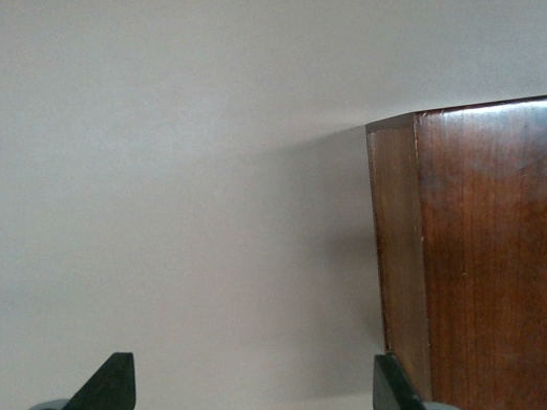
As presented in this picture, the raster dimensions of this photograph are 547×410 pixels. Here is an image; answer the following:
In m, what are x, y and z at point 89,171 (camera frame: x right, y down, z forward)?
(-0.262, -0.048, 0.585)

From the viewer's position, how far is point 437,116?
0.35 m

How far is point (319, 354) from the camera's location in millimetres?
613

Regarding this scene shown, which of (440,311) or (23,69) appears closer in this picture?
(440,311)

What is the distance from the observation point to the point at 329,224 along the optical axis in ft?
1.92

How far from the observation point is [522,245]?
1.205 ft

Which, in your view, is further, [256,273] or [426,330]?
[256,273]

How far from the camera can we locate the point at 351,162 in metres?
0.57

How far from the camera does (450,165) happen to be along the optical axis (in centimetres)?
36.0

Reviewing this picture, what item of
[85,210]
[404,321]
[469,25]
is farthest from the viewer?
[85,210]

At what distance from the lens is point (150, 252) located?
23.58 inches

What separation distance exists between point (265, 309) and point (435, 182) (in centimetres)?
34.0

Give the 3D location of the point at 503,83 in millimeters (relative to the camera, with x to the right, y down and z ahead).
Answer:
(312, -165, 551)

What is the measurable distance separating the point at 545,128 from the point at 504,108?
0.134 feet

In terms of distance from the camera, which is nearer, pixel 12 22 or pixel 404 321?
pixel 404 321

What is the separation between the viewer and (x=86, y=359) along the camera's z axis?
625mm

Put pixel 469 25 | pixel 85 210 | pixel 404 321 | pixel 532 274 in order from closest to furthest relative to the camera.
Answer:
pixel 532 274
pixel 404 321
pixel 469 25
pixel 85 210

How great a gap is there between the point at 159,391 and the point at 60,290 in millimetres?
218

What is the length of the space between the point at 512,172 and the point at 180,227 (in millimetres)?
424

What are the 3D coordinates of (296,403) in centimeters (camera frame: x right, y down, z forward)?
(3.6, 31.3, 62.5)

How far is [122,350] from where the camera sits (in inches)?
24.47

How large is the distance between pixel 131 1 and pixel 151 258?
0.35 m

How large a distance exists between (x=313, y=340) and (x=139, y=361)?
27.3 cm
